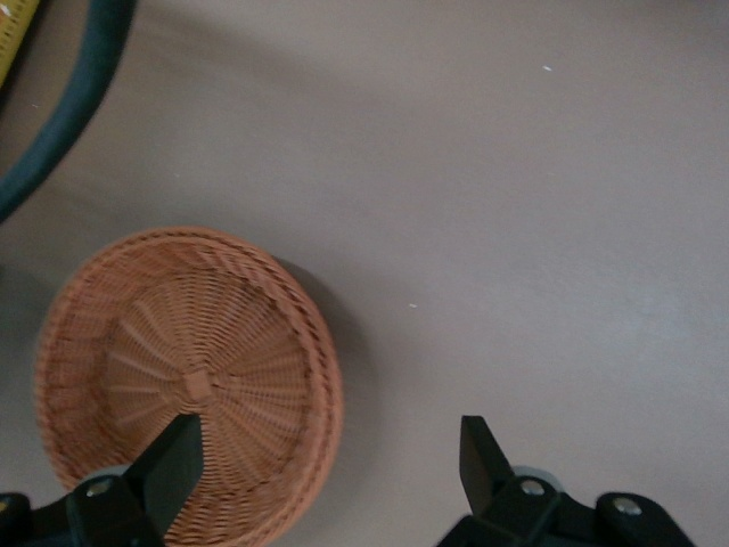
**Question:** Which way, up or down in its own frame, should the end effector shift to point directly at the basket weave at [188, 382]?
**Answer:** down

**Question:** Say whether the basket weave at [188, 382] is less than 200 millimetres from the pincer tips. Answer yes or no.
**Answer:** no

